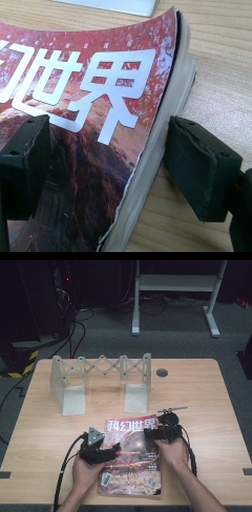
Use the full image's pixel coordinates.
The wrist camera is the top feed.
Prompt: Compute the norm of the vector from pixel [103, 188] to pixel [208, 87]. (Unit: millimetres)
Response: 73 millimetres

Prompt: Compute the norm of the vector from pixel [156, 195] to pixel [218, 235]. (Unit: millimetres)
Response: 29 millimetres

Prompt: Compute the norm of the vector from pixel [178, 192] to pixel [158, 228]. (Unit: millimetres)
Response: 19 millimetres

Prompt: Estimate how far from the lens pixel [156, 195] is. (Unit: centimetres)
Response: 11.1 centimetres

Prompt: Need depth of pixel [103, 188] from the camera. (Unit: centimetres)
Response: 9.4 centimetres

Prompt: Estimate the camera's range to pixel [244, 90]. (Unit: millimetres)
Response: 120 millimetres

